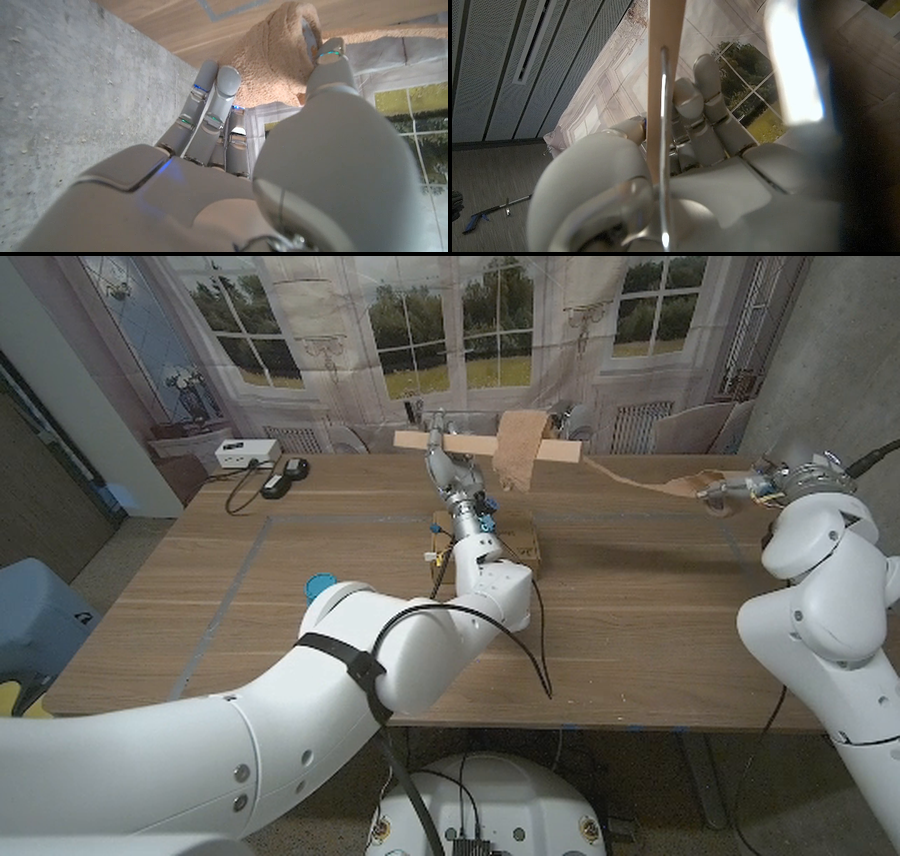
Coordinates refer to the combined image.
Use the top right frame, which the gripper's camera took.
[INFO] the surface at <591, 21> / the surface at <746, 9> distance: 128 centimetres
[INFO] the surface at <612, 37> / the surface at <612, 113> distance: 32 centimetres
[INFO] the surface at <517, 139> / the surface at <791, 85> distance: 233 centimetres
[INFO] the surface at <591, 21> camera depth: 124 centimetres
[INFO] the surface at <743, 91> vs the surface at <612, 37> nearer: The surface at <743, 91>
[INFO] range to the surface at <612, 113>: 60 centimetres
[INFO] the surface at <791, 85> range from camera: 39 centimetres
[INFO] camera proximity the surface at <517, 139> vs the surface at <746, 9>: The surface at <746, 9>
